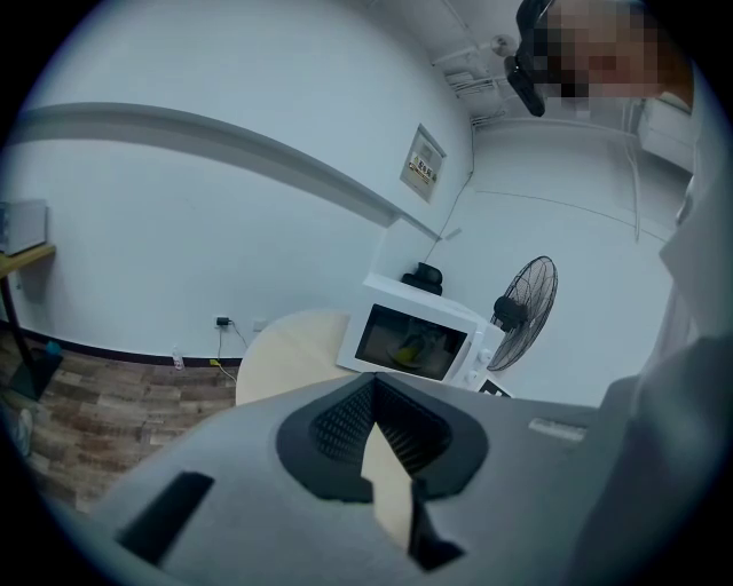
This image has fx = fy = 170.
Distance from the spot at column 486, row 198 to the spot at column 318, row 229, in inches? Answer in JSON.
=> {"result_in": 65.0}
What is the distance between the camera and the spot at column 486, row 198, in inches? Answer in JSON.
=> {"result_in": 57.1}
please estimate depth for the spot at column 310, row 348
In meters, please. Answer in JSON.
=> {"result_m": 0.503}
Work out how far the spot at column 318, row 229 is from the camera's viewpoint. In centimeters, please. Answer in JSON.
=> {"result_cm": 110.3}
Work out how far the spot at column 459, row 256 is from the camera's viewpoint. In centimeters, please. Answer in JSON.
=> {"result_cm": 162.7}
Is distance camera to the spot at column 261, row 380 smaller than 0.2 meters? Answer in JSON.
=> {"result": false}
